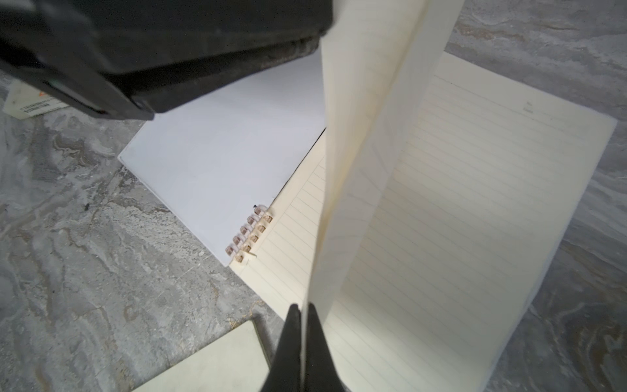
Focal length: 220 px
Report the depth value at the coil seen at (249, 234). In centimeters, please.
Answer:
19.0
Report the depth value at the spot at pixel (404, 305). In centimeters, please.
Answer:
15.4
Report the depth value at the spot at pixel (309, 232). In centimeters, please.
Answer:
18.2
